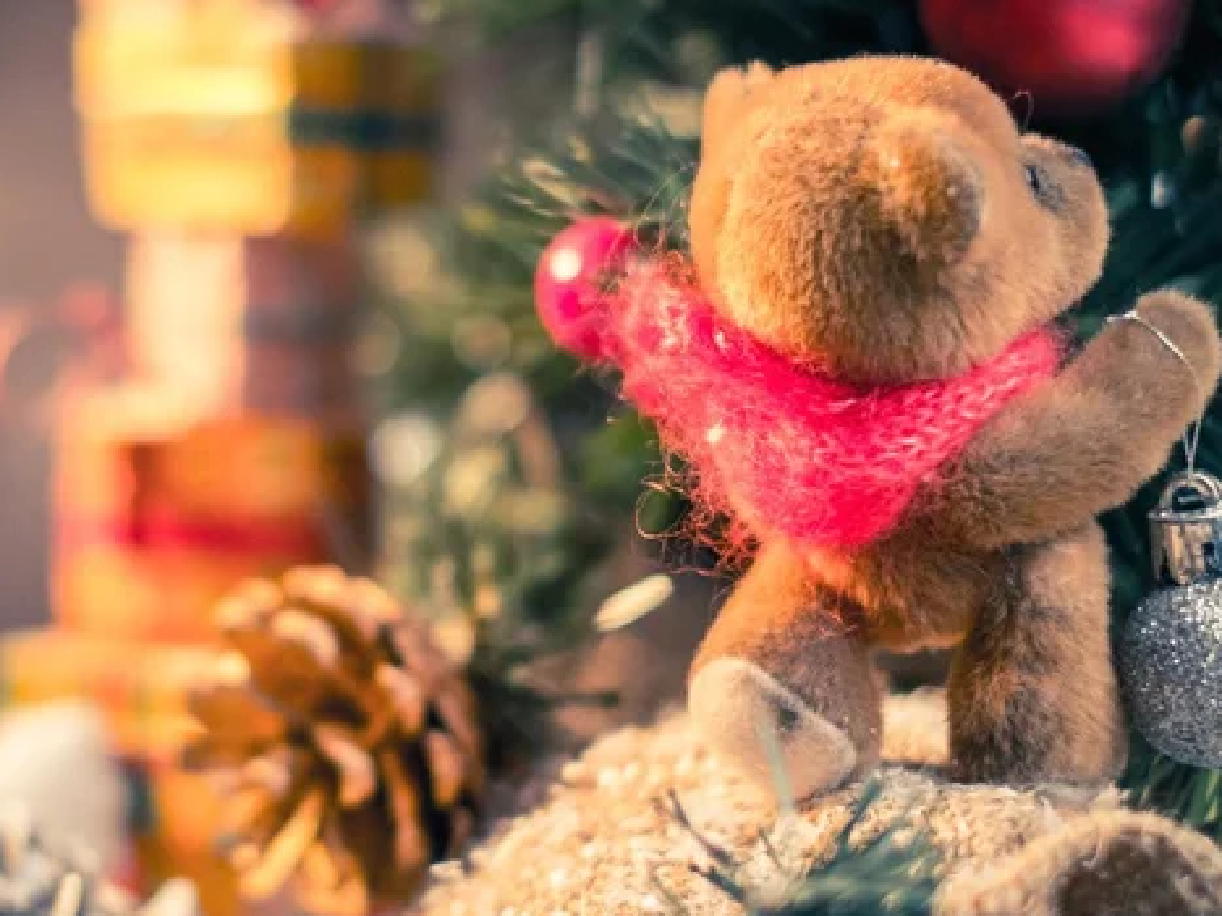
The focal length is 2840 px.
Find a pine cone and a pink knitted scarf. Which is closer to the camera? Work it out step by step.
Pine cone: pixel (336, 744), depth ≈ 45.5 cm
Pink knitted scarf: pixel (796, 414), depth ≈ 37.7 cm
Compare the depths: 37.7 < 45.5
Closer to the camera: pink knitted scarf
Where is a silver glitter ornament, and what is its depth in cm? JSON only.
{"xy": [1218, 639], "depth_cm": 37.8}
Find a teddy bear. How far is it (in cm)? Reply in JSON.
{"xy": [906, 420], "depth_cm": 37.3}
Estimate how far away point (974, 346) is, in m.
0.370
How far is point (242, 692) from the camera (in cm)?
47.0
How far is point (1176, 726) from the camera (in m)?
0.381
